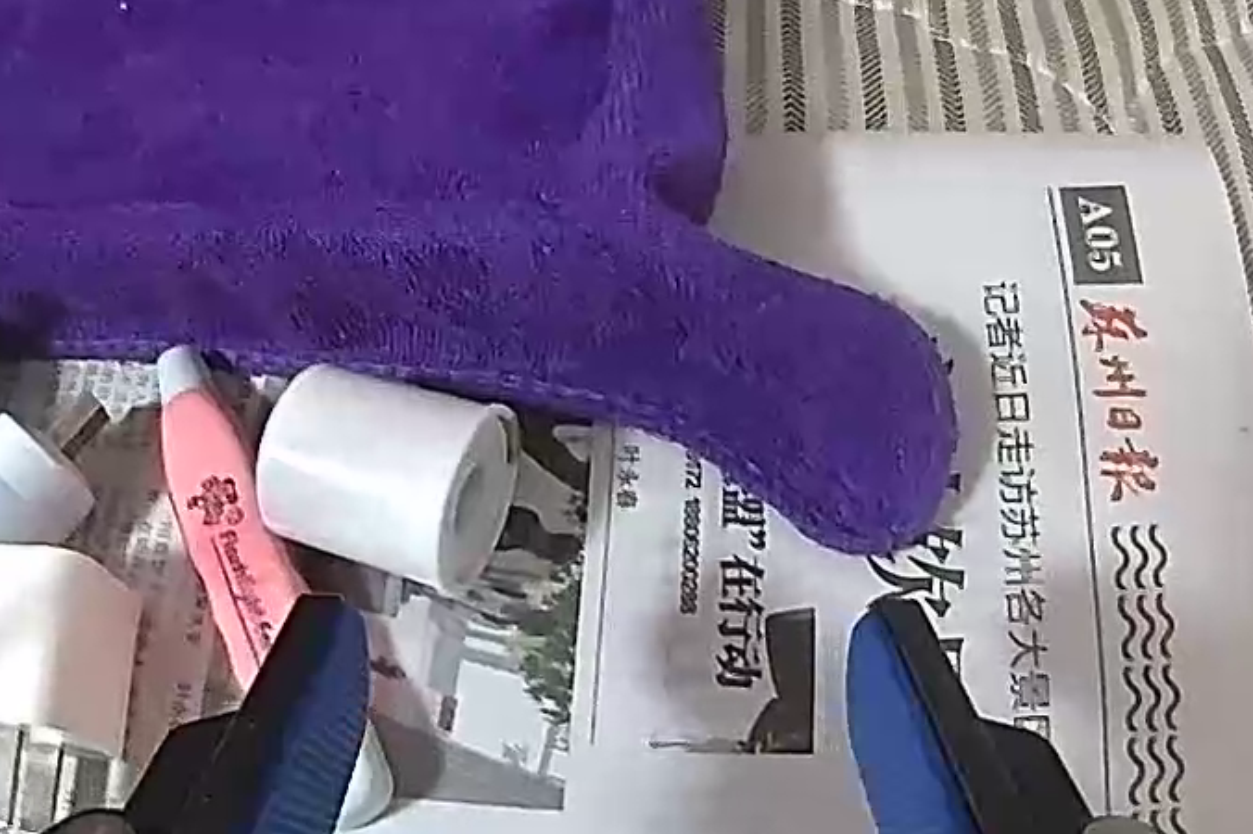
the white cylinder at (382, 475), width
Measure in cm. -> 2.6 centimetres
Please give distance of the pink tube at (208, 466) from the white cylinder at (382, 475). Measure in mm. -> 39 millimetres
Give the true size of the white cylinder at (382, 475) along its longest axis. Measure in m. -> 0.037 metres
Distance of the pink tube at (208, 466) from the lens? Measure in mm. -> 175 millimetres
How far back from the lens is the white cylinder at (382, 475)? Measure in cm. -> 15.4 centimetres
